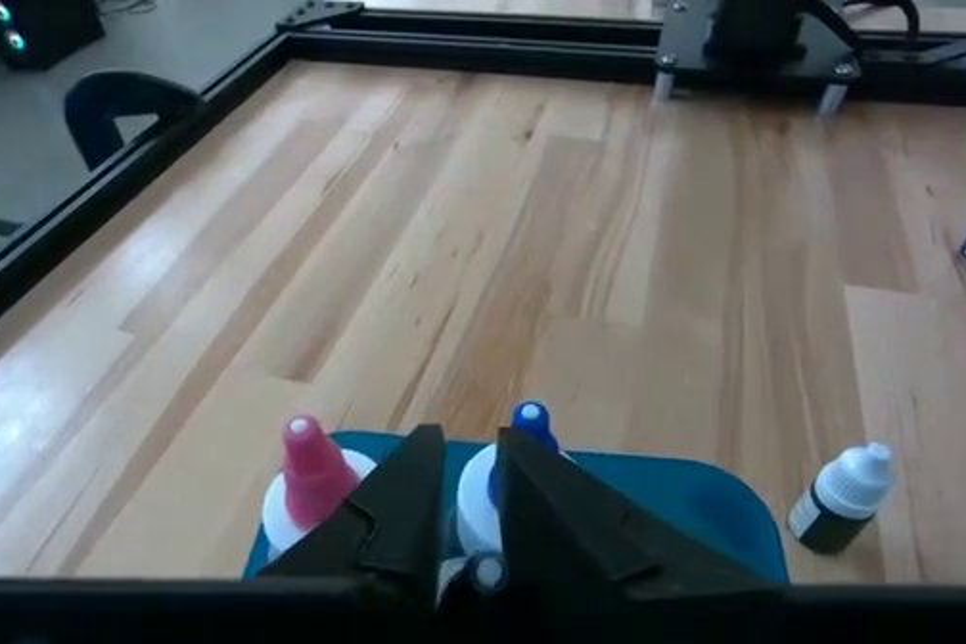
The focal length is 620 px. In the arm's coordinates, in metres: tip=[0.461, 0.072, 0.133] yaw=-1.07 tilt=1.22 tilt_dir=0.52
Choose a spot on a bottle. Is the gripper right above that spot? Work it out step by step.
Bottle: pixel (836, 506)
Going straight down, the gripper lands: below the image
Gap right in the image: about 0.115 m
Gap up in the image: about 0.046 m
Image right, in the arm's axes = (cos(yaw), sin(yaw)) = (cos(-1.07), sin(-1.07)) = (0.480, -0.877)
Image up, in the arm's axes = (-sin(yaw), cos(yaw)) = (0.877, 0.480)
Move = gap right * image right + gap up * image up = 0.115 * (0.480, -0.877) + 0.046 * (0.877, 0.480) = (0.096, -0.079) m
New position = tip + move = (0.461, 0.072) + (0.096, -0.079) = (0.557, -0.007) m
Length of the move = sqrt(0.096^2 + (-0.079)^2) = 0.124 m
Lined up (within 0.02 m)? 0.124 >= 0.02, so no
